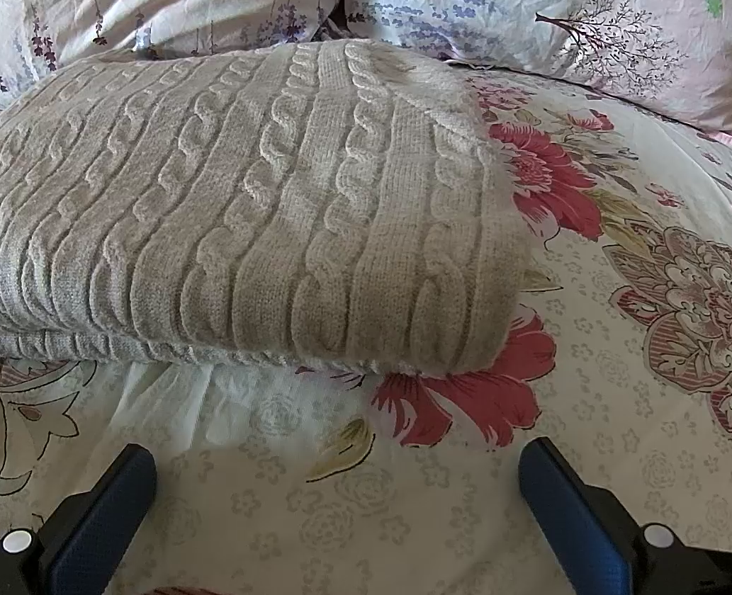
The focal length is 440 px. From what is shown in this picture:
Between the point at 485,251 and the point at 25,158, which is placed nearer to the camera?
the point at 485,251

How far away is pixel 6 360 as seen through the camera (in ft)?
0.403

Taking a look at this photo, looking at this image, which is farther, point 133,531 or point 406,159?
point 406,159

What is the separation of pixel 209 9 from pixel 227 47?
0.035 meters

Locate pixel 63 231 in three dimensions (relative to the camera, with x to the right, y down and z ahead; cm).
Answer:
(-8.4, -2.0, 9.9)

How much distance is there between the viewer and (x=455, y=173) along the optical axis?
0.119 meters

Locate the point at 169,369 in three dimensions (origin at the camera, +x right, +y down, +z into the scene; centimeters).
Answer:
(-6.1, 2.2, 12.5)

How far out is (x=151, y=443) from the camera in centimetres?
10.8

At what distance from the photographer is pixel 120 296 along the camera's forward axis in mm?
92

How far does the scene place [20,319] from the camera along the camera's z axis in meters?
0.101

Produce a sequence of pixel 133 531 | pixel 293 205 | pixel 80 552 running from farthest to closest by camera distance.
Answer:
pixel 293 205
pixel 133 531
pixel 80 552

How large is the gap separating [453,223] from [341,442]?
6.3 centimetres

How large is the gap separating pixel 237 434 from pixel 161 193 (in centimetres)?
7.4

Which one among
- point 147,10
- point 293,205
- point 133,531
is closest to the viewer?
point 133,531

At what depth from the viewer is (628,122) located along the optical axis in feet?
0.948

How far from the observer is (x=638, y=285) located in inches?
6.37

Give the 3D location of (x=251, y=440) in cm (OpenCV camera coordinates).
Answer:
(-3.1, 3.8, 11.0)

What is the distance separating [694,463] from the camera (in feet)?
0.347

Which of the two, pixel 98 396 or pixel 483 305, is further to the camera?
pixel 98 396

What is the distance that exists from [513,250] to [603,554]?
65mm

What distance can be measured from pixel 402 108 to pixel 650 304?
127mm

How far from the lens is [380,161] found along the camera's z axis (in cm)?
12.9

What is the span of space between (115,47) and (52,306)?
0.284 meters
